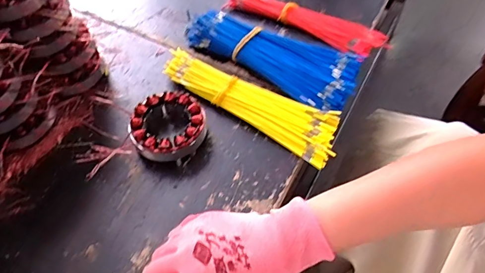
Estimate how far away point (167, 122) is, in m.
0.45
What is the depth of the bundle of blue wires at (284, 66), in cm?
54.4
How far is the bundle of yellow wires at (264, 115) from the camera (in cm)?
50.2
